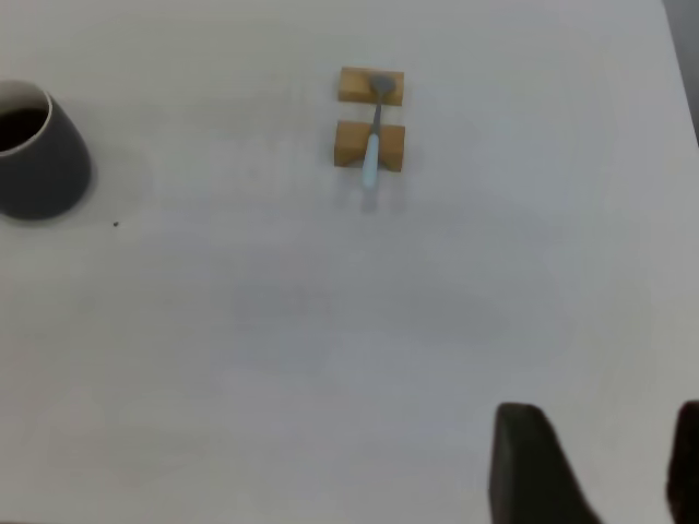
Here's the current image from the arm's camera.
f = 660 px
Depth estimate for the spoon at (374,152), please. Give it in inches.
22.2 in
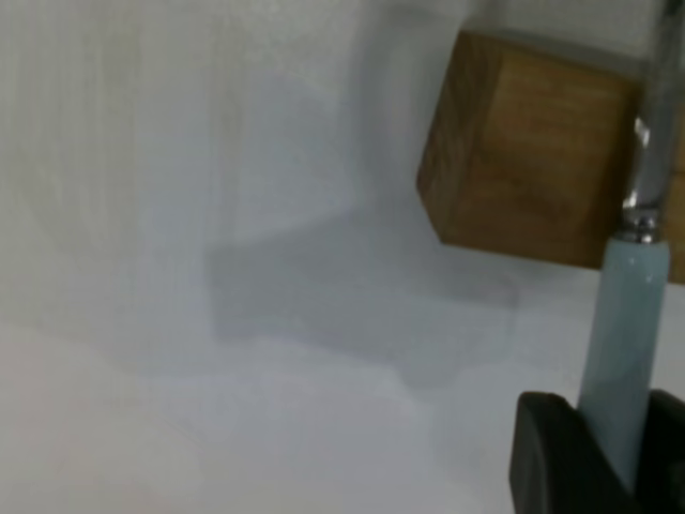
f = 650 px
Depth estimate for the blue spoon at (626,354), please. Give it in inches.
4.3 in
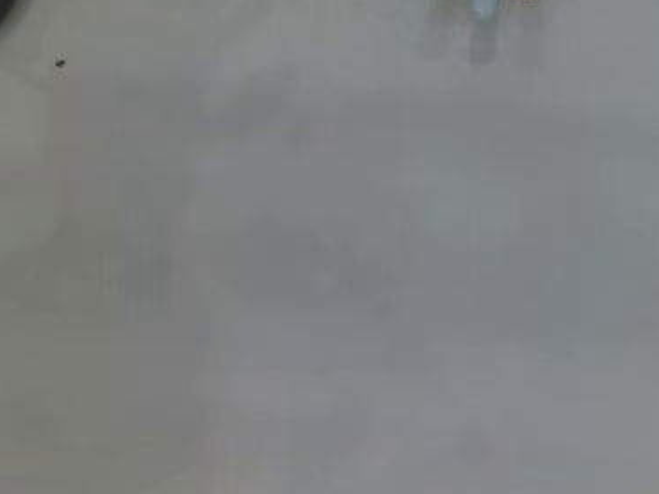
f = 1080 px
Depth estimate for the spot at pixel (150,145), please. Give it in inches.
21.2 in
